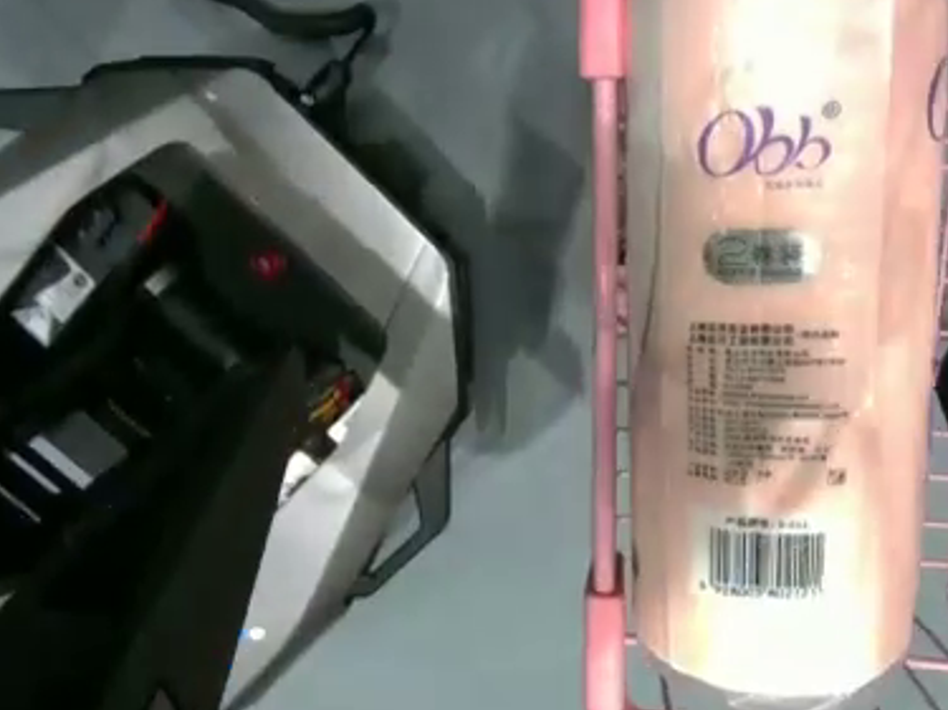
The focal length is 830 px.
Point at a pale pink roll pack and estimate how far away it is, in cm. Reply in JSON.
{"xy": [762, 322], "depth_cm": 19.3}
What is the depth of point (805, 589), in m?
0.21
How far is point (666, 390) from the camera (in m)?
0.21
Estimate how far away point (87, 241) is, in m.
0.78
